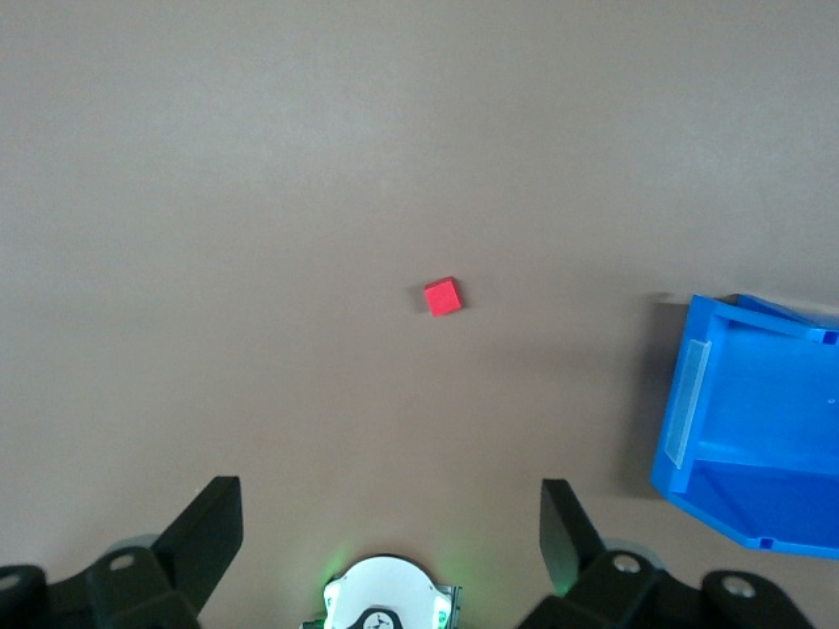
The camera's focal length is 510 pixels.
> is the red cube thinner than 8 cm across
Yes.
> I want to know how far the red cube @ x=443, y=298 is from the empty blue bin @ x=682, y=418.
About 31.0 cm.
